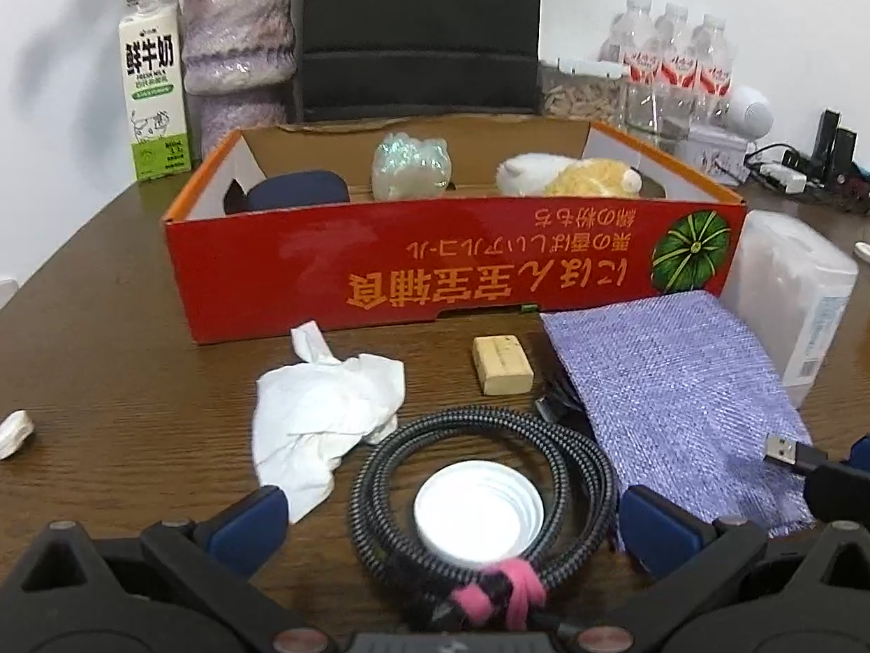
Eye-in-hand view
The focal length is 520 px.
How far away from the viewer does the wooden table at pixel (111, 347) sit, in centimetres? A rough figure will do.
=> 25 centimetres
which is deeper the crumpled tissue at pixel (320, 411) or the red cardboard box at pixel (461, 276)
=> the red cardboard box
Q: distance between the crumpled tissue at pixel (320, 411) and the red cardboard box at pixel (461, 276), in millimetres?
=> 110 millimetres
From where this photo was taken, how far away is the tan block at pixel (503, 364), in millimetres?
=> 232 millimetres
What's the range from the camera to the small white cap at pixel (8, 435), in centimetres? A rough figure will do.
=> 18 centimetres
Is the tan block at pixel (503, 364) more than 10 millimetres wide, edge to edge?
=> yep
